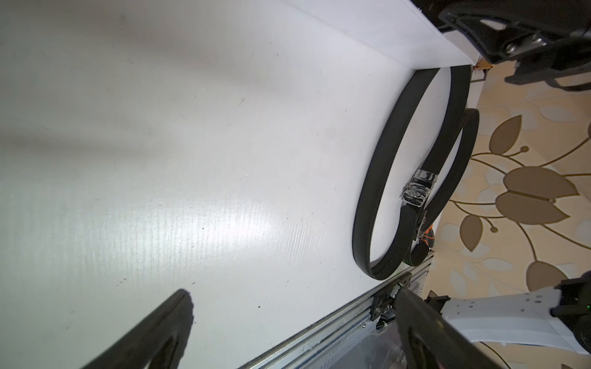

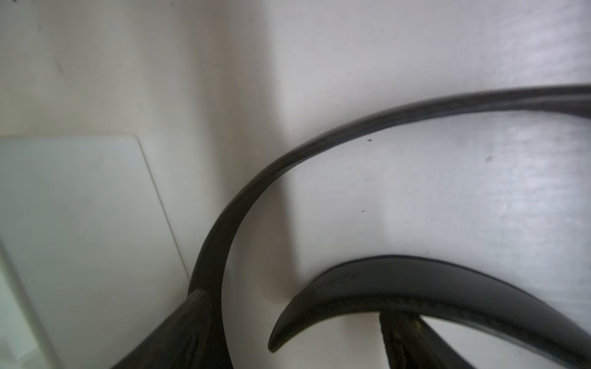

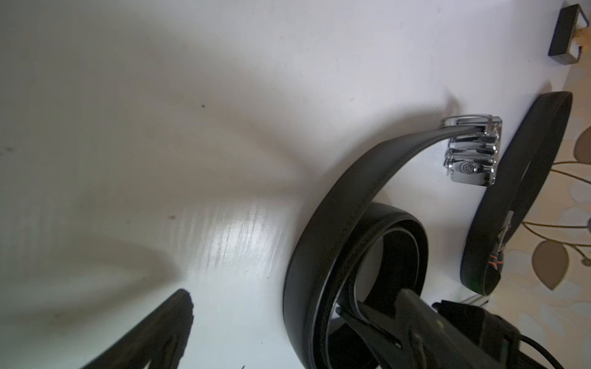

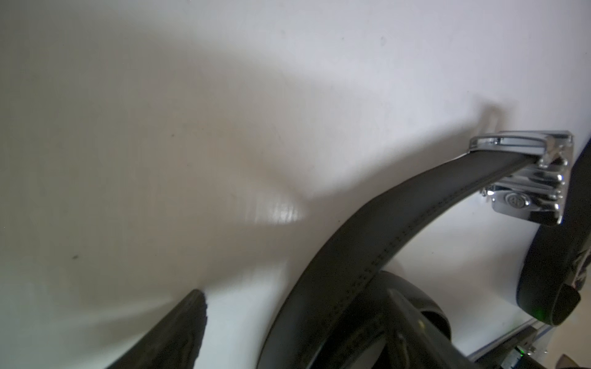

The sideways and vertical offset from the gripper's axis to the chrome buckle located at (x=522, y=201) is 16.4 cm right and 1.0 cm up.
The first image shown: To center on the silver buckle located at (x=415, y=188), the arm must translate right.
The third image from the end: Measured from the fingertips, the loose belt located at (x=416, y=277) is 5.5 cm away.
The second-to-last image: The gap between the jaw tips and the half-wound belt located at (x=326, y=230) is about 4.8 cm.
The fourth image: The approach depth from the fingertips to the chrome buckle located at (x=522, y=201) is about 6.4 cm.
